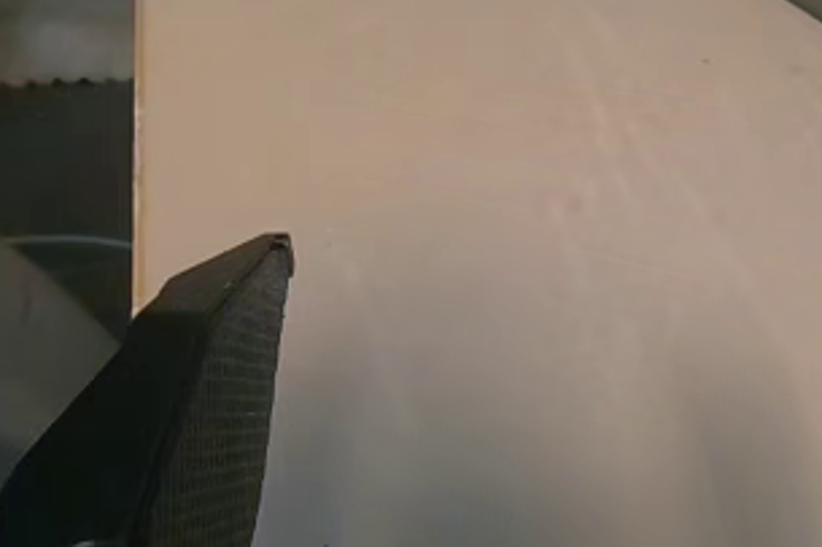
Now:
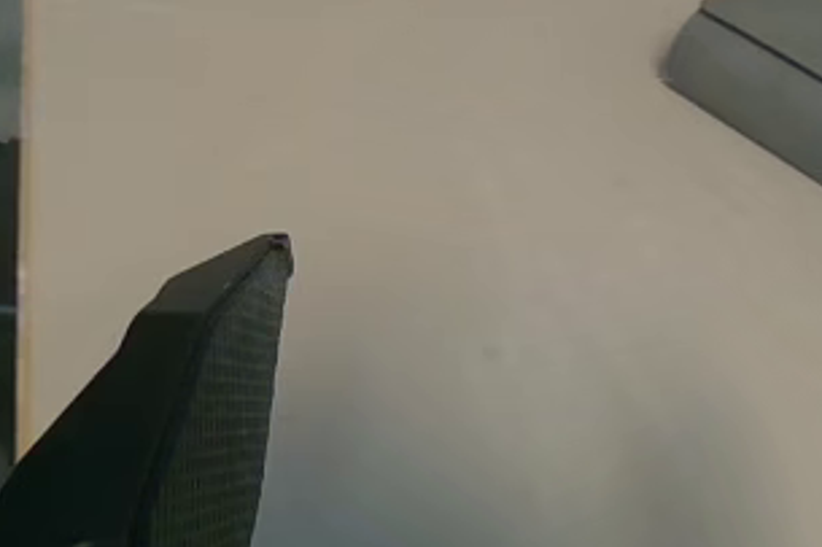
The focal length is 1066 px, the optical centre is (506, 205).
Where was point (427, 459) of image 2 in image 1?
[517, 294]
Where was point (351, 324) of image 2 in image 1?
[446, 173]
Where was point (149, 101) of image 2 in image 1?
out of view
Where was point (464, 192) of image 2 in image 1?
[557, 65]
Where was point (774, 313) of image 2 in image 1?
out of view
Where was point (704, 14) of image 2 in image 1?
out of view
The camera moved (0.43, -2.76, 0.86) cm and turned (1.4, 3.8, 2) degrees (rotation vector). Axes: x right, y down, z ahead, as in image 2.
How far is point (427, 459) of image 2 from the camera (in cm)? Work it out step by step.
In image 1: (517, 294)
Lens distortion: small
With the camera's turn undone = (517, 294) rotated by (-1.4, -3.8, -2) degrees = (450, 321)
Disparity in y = 321 - 459 = -138 px
Pixels from centre = 321 - 205 = 116 px
Depth = (focal length * move down - pixels from centre * move ahead) / disparity = (1066 * (-2.76) - 116 * 0.86) / (-138) = (-2942.16 - 99.76) / (-138) = -3041.92 / (-138) = 22.0 cm
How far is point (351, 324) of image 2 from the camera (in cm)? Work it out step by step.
In image 1: (446, 173)
Lens distortion: small
With the camera's turn undone = (446, 173) rotated by (-1.4, -3.8, -2) degrees = (374, 202)
Disparity in y = 202 - 324 = -122 px
Pixels from centre = 202 - 205 = -3 px
Depth = (focal length * move down - pixels from centre * move ahead) / disparity = (1066 * (-2.76) - (-3) * 0.86) / (-122) = (-2942.16 - (-2.58)) / (-122) = -2939.58 / (-122) = 24.1 cm
